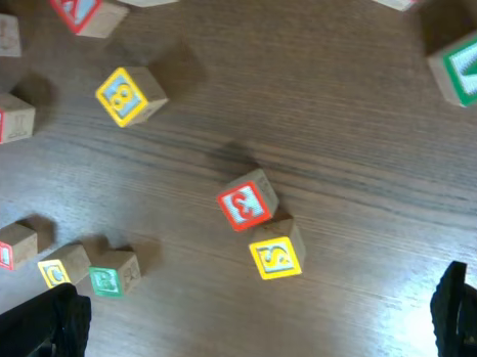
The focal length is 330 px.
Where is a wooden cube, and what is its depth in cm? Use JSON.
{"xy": [13, 239], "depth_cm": 31.9}
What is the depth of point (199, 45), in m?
0.234
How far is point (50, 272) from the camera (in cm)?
30.8
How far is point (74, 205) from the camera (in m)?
0.312
